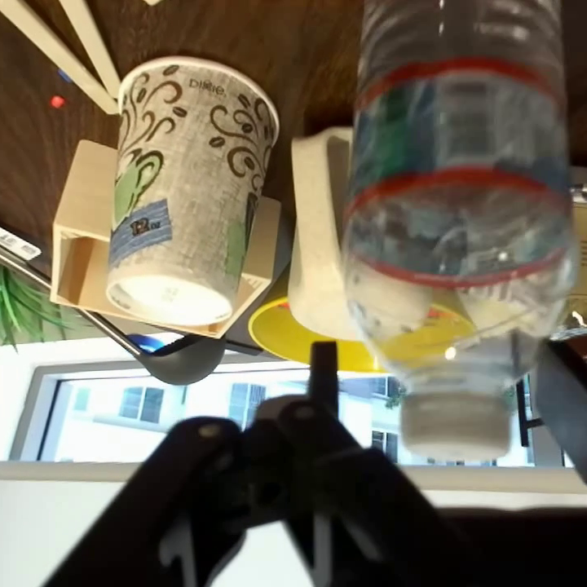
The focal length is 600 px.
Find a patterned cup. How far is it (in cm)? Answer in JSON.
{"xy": [196, 111], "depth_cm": 29.2}
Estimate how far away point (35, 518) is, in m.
1.303
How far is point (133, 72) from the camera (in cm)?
30.6
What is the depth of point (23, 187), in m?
0.426
